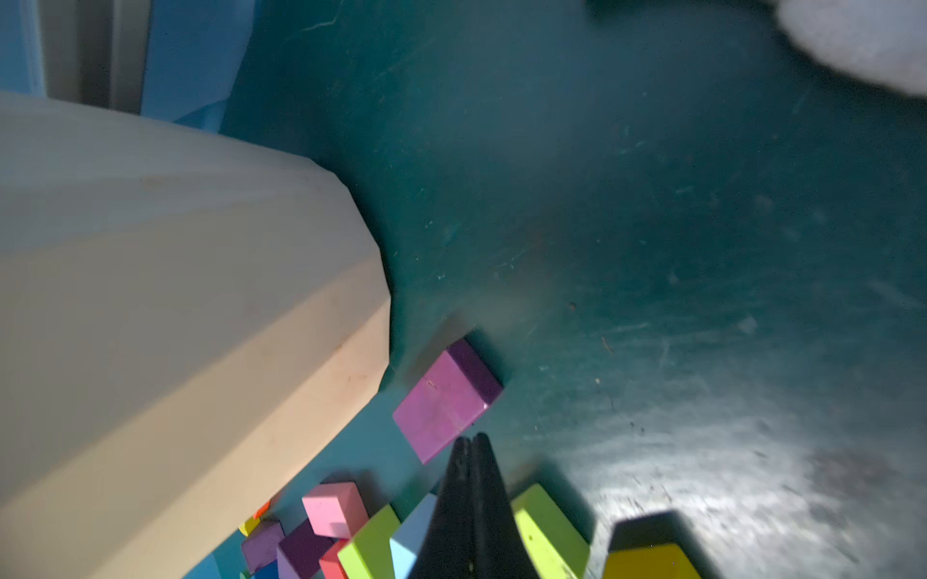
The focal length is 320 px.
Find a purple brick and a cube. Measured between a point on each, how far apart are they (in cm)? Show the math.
Purple brick: pixel (301, 549), depth ≈ 25.9 cm
Cube: pixel (458, 389), depth ≈ 13.6 cm
Difference in the image plane ≈ 20.6 cm
Depth difference = 25.9 - 13.6 = 12.3 cm
Straight-line distance = √(difference in the image plane² + depth difference²) = √(20.6² + 12.3²) = 24.0 cm
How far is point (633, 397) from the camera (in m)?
0.11
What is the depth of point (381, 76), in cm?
14.9
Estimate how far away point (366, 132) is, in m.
0.16
